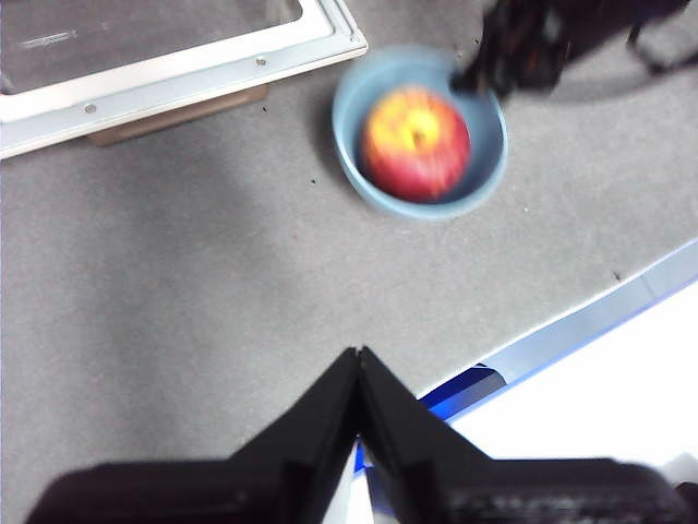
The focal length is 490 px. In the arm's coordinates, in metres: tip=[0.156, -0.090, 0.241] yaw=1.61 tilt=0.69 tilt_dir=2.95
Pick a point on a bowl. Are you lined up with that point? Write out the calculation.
Bowl: pixel (354, 165)
Where the gripper would land if lowered straight down: (296, 409)
Gap right in the picture ≈ 0.037 m
Gap up in the picture ≈ 0.179 m
Picture right, in the arm's axes = (cos(yaw), sin(yaw)) = (cos(1.61), sin(1.61)) = (-0.039, 0.999)
Picture up, in the arm's axes = (-sin(yaw), cos(yaw)) = (-0.999, -0.039)
Move = gap right × picture right + gap up × picture up = 0.037 × (-0.039, 0.999) + 0.179 × (-0.999, -0.039) = (-0.180, 0.030) m
New position = tip + move = (0.156, -0.090) + (-0.180, 0.030) = (-0.024, -0.060) m
Length of the move = √((-0.180)² + 0.030²) = 0.182 m
Lined up (within 0.02 m)? 0.182 ≥ 0.02, so no
